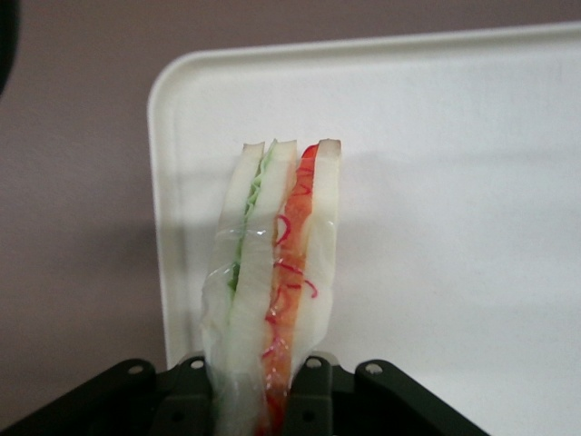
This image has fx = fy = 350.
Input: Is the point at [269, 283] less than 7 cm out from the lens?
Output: no
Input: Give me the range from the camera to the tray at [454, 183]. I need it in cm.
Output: 20.5
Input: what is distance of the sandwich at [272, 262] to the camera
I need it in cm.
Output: 13.6
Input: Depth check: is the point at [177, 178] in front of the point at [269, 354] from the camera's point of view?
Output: no
